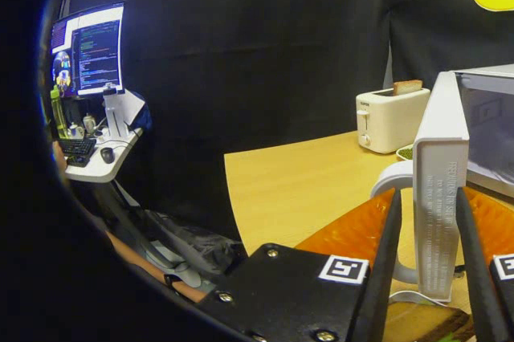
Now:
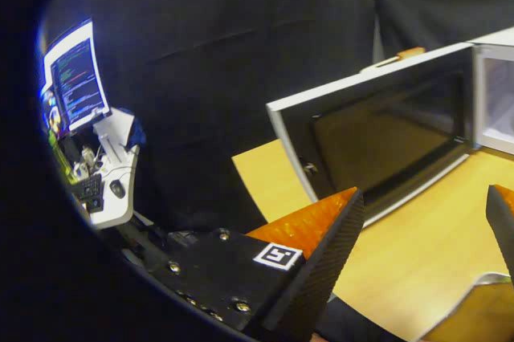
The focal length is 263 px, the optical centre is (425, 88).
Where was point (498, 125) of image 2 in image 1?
[479, 159]
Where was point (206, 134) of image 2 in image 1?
[209, 136]
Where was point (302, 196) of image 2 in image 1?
[271, 198]
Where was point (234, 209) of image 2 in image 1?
[222, 211]
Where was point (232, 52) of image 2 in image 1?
[247, 64]
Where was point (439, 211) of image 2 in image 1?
hidden
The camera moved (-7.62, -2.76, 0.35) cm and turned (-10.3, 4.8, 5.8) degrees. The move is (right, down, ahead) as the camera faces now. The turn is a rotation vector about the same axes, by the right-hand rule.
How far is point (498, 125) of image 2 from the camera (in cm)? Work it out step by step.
Same point in image 1: (479, 159)
Lens distortion: too large to triangulate
Depth ≈ 51.5 cm
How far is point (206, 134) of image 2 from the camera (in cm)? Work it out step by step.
Same point in image 1: (209, 136)
Lens distortion: too large to triangulate
Depth ≈ 75.2 cm
